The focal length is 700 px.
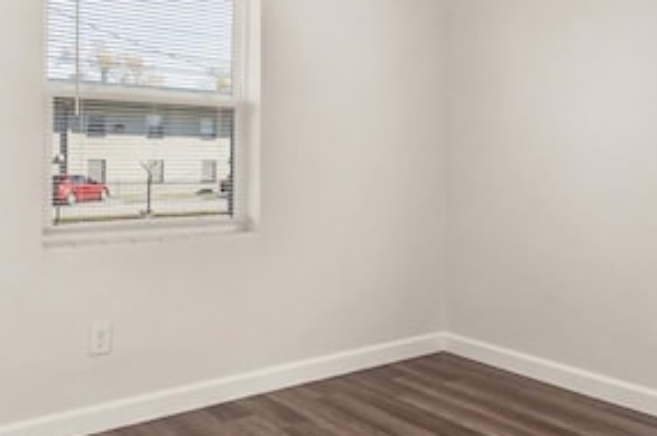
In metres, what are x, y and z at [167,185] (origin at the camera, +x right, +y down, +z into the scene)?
(-0.74, -0.17, 3.56)

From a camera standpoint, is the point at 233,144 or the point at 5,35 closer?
the point at 5,35

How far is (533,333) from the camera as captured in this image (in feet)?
12.4

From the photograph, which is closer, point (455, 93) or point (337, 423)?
point (337, 423)

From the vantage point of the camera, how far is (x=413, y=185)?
4.25 meters

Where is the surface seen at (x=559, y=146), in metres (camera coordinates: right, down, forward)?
(1.23, -0.38, 3.56)

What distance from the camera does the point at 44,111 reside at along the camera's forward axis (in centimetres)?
319

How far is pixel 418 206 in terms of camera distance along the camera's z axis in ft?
14.0

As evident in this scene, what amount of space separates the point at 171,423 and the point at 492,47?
2561 mm

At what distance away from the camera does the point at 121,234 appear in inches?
135

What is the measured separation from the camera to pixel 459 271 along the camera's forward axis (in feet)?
14.1

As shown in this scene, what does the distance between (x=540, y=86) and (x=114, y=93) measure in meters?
2.11

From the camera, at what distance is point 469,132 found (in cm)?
416

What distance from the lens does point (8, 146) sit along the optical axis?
3.12 metres

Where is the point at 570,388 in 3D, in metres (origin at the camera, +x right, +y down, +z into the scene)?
(1.26, 0.88, 3.55)

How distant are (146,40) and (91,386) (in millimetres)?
1559

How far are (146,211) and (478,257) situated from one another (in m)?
1.85

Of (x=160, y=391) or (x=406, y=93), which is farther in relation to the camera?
(x=406, y=93)

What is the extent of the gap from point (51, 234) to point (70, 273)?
0.18 m

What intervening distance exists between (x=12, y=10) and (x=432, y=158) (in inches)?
90.9

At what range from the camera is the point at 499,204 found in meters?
3.97
